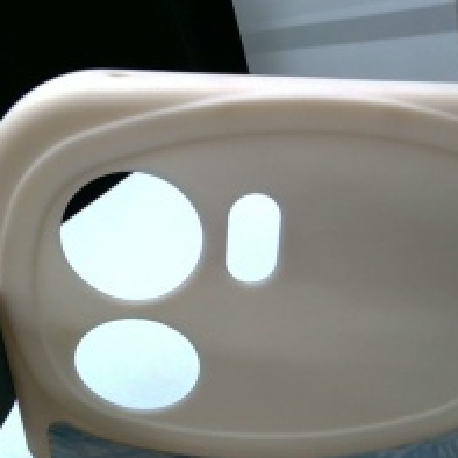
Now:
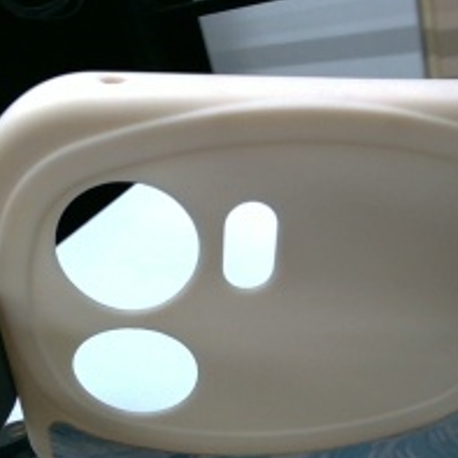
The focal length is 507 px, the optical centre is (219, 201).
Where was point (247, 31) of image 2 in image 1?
[280, 10]
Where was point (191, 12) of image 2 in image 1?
out of view
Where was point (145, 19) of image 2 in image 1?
out of view
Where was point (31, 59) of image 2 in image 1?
[64, 37]
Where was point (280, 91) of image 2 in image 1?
moved
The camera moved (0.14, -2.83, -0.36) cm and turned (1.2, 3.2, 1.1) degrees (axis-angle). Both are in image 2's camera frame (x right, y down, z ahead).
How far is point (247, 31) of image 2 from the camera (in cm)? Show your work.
Same point in image 1: (280, 10)
Lens distortion: small
With the camera's turn undone = (280, 10) rotated by (-1.2, -3.2, -1.1) degrees = (248, 22)
Disparity in y = 22 - 31 = -9 px, too small to triangulate
Depth: about 167.8 cm
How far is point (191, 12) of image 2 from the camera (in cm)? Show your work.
Same point in image 1: out of view, so can't triangulate
Depth: about 139.7 cm
